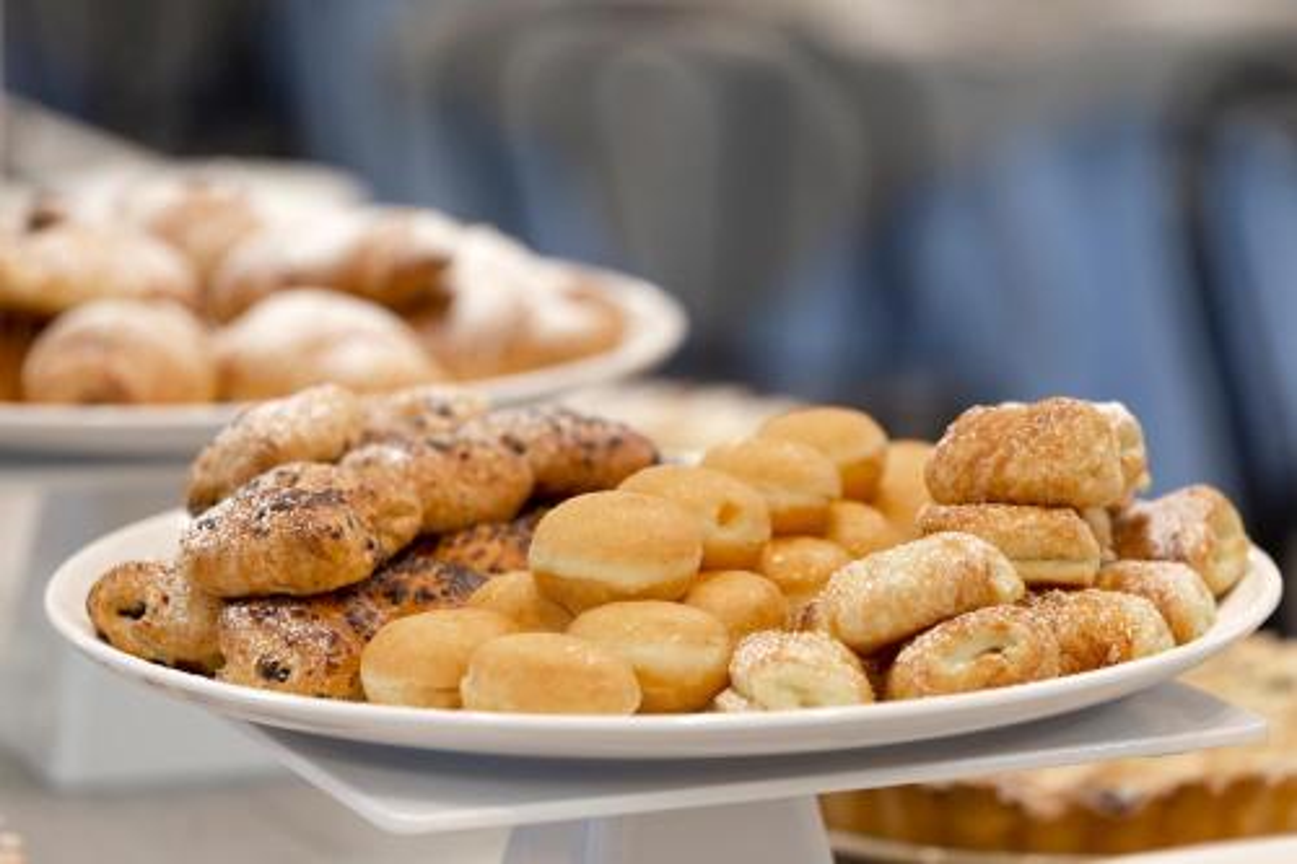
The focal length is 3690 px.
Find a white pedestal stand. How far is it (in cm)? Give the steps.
Pixel: (706, 787)
Opposite edges: (286, 764), (1259, 732)
Size in the image = √((1259 − 286)² + (764 − 732)²) = 974 px
Physical size ≈ 29.0 cm
Depth = focal length × physical size / size in the image = 3690 × 29.0 / 974 = 109.9 cm
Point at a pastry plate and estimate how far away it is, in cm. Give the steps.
Pixel: (626, 730)
Opposite edges: (55, 626), (1238, 636)
Size in the image = √((1238 − 55)² + (636 − 626)²) = 1183 px
Physical size ≈ 33.9 cm
Depth = focal length × physical size / size in the image = 3690 × 33.9 / 1183 = 105.7 cm
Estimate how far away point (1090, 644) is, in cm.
111.7
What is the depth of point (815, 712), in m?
1.05
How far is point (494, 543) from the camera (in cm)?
121.5
